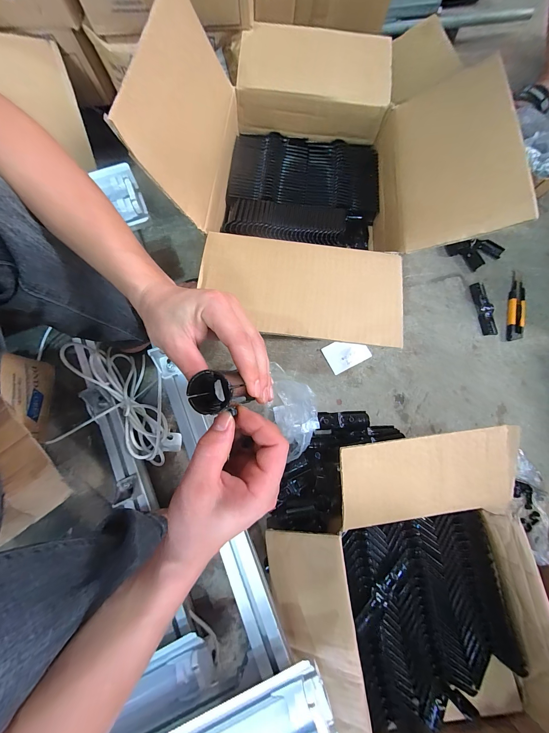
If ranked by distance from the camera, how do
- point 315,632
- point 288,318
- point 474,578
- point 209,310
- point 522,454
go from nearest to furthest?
1. point 209,310
2. point 288,318
3. point 315,632
4. point 474,578
5. point 522,454

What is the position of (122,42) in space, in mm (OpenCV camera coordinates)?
(-271, -578, 481)

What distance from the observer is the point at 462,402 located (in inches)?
22.96

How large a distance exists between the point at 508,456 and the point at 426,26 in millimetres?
911

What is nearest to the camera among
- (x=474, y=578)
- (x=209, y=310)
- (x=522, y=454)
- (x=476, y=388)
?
(x=209, y=310)

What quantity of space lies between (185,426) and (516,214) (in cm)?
51.8

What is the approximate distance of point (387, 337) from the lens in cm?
33.0

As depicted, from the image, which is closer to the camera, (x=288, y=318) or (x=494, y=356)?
(x=288, y=318)

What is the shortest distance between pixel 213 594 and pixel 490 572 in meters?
0.48

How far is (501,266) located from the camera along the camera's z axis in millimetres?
670

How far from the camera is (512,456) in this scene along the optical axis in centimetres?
40.0

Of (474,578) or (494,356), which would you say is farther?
(494,356)

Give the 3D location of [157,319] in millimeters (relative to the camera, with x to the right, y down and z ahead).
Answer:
(-100, -40, 230)

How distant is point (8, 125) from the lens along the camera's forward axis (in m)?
0.22

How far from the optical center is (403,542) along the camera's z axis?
456 mm

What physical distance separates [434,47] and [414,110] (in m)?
0.40

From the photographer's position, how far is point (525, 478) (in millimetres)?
522

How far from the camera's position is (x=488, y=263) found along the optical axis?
66.9 cm

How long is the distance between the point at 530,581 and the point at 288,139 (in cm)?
84.1

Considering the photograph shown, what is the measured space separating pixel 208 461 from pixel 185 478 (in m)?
0.02

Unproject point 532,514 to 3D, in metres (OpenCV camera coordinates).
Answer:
(0.514, 0.295, 0.538)

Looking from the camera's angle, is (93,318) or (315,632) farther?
(315,632)

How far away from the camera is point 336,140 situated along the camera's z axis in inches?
20.01
